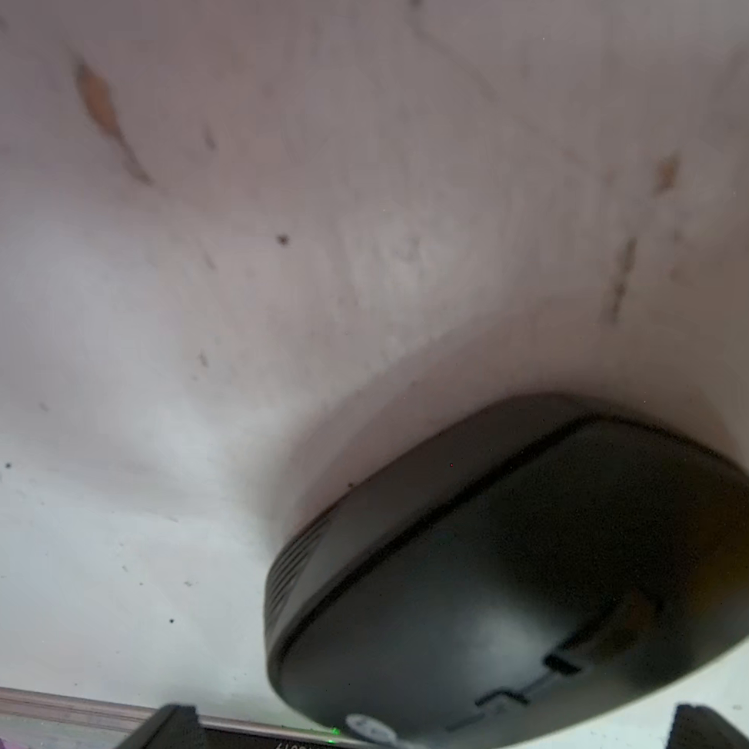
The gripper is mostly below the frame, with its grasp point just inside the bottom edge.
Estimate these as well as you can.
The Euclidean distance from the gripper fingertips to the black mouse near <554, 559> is 5.1 cm.
